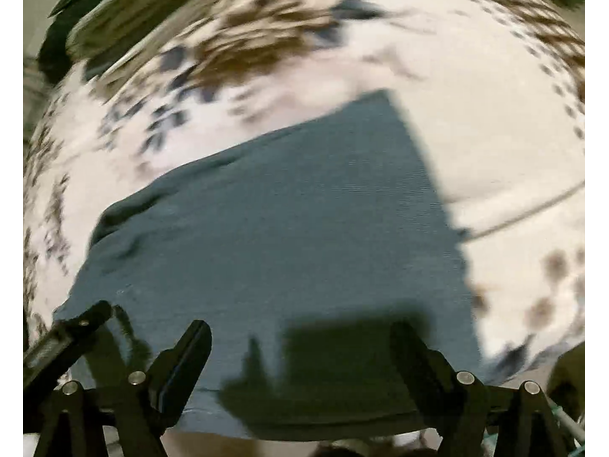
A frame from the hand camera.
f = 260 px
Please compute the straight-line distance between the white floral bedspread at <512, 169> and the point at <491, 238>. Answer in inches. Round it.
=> 3
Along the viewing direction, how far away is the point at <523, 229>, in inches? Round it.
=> 6
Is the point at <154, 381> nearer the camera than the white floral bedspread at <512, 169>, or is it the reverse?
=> point at <154, 381>
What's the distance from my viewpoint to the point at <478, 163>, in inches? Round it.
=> 7
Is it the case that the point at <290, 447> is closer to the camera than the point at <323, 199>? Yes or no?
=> No
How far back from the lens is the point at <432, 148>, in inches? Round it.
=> 7
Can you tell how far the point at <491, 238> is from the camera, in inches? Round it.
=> 7
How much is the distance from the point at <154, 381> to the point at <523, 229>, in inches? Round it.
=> 10
